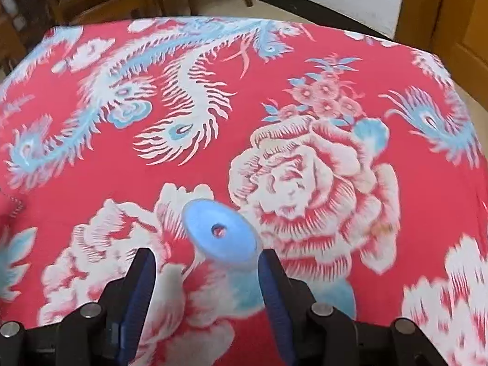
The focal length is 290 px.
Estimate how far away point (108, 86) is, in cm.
25.5
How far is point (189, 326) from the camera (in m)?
0.13
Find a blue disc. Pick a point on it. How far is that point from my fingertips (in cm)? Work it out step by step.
Where the fingertips would meet: pixel (210, 261), depth ~ 12.9 cm
Blue disc: pixel (219, 232), depth ~ 15.4 cm
Forward = object depth - fingertip depth = 15.4 - 12.9 = 2.5 cm
Right of the fingertips ~ 0.5 cm
Down from the fingertips ~ -0.9 cm
Distance = sqrt(forward**2 + right**2 + down**2) = sqrt(2.5**2 + 0.5**2 + (-0.9)**2) = 2.7 cm
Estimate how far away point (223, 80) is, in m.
0.23
